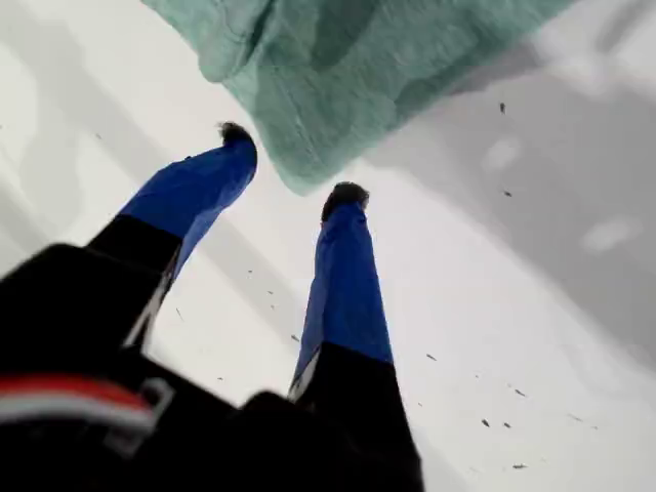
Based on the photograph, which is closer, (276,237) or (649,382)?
(649,382)

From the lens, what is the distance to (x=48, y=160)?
1.095 feet

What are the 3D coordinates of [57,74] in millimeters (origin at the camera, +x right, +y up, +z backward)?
(-147, 95, -280)

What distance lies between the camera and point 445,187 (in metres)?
0.185

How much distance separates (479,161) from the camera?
0.173m

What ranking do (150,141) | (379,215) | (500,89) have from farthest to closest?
(150,141)
(379,215)
(500,89)

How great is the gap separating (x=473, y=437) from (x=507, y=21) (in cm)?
18.8

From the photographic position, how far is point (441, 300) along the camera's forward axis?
213 mm

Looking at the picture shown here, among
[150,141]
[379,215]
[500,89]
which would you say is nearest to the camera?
[500,89]

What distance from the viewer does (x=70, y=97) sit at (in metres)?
0.285

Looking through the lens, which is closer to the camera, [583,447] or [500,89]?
[500,89]

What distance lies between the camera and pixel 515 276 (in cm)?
18.9

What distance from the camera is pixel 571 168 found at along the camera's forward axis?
0.158 metres

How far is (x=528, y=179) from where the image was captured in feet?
0.548

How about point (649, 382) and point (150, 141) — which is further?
point (150, 141)

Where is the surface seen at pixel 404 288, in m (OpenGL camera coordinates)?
(0.035, -0.019, -0.219)

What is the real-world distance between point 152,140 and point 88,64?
0.049m

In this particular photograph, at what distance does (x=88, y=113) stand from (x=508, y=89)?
0.755ft

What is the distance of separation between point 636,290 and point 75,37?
273 mm

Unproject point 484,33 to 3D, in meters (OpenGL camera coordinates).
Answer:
(0.046, 0.062, -0.148)

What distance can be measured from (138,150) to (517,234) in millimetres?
203

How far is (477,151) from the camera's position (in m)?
0.171

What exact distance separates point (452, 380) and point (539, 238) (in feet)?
0.293
